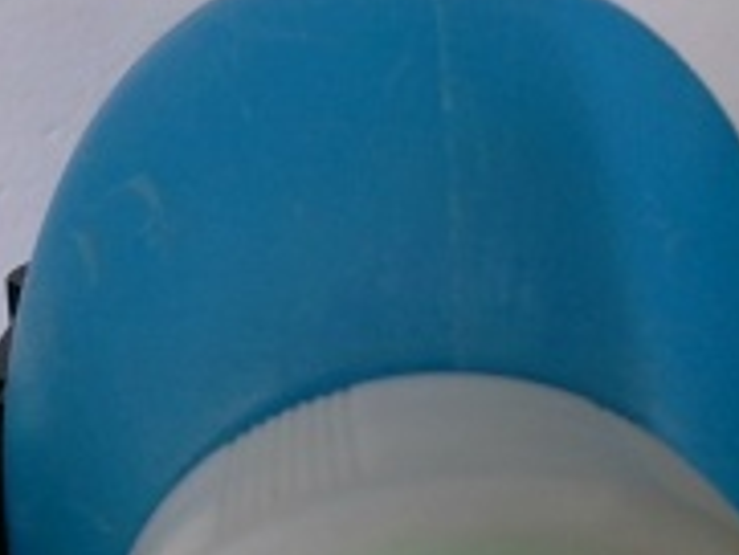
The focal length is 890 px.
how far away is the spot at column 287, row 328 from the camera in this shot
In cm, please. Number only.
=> 8
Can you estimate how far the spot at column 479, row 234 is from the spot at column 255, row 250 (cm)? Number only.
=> 2
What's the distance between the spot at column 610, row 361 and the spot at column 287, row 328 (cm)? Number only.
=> 3
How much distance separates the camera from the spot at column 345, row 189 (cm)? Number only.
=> 8
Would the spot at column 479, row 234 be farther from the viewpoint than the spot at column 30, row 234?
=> No.
